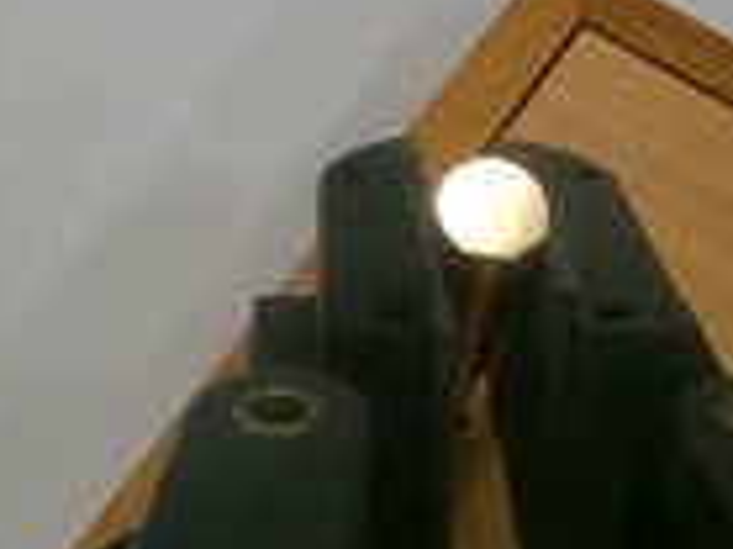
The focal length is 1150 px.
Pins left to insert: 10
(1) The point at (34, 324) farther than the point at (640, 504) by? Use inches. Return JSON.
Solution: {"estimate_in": 2.2}
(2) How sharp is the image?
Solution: Blurry and low resolution, with a bright glare spot
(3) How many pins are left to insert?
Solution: There are 10 pins left to insert.
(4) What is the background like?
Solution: There is a plain pale grey surface next to light brown wood with a darker wooden border.
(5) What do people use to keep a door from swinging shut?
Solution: A doorstop
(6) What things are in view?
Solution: Dark gripper jaws, a small shiny round-headed pin between them, and a wooden panel with a frame-like border.
